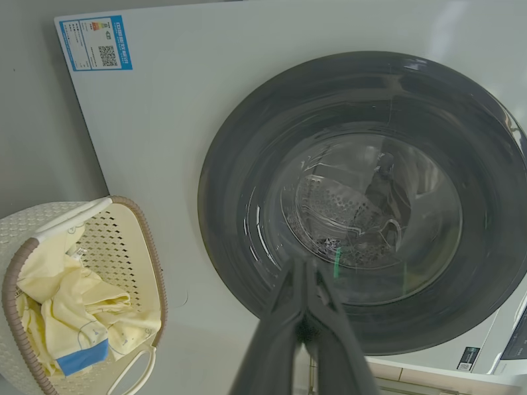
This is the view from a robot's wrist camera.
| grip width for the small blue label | 2.4 inches. |
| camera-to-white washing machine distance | 16.2 inches. |
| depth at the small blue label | 16.3 inches. |
